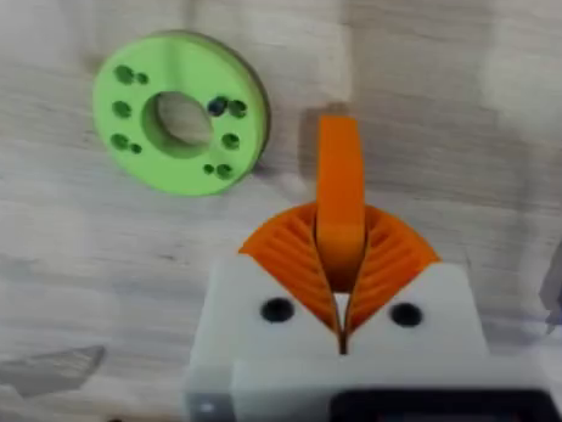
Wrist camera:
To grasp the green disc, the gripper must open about 9 cm.
